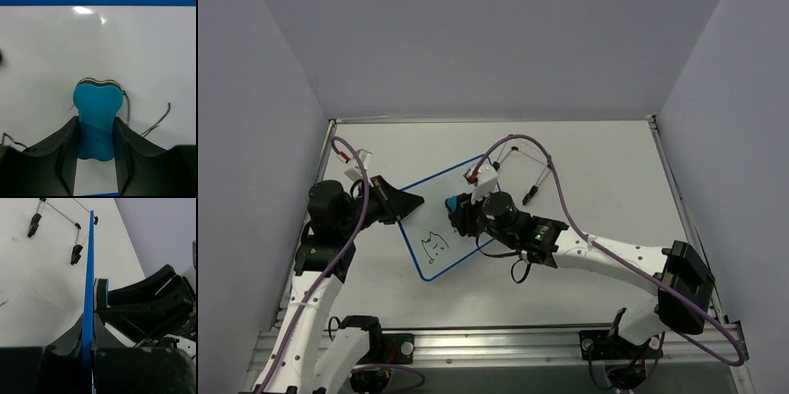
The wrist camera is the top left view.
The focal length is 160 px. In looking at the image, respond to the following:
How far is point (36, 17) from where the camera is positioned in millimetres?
130

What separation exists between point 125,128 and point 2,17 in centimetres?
13.0

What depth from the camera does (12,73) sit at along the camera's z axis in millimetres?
140

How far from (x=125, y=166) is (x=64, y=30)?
11.5 cm

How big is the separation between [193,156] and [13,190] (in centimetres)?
4.4

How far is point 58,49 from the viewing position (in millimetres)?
139

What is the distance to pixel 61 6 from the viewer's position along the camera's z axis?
130 millimetres

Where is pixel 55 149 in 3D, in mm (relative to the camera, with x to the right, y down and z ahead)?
(-19, 23, 72)

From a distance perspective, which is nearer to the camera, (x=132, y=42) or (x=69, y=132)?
(x=69, y=132)

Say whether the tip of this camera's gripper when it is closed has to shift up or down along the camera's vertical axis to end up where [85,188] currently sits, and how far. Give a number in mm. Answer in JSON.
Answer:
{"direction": "down", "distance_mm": 87}

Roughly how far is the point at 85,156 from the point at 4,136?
8.5 cm

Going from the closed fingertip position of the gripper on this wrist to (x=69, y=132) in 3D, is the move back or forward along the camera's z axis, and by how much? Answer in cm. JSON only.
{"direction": "back", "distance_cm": 4.7}

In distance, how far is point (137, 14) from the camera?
0.449 feet

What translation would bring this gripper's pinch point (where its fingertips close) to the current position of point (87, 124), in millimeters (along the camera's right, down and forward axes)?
(-4, 3, -20)

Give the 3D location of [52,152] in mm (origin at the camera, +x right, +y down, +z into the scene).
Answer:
(-18, 22, 65)

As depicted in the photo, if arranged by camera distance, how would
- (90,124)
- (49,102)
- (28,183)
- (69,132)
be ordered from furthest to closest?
(49,102)
(90,124)
(69,132)
(28,183)

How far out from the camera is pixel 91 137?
5.26 inches

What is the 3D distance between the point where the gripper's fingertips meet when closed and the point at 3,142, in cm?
9.6

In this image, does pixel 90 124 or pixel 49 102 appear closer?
pixel 90 124

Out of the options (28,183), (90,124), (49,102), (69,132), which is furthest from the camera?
(49,102)

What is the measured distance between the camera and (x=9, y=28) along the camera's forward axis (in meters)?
0.130

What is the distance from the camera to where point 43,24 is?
5.21 inches

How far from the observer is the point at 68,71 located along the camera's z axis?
0.477 feet

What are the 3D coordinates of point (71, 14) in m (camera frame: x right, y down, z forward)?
(-0.022, -0.069, 0.132)

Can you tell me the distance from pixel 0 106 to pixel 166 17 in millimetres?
170

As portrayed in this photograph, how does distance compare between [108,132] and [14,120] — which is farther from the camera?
[14,120]
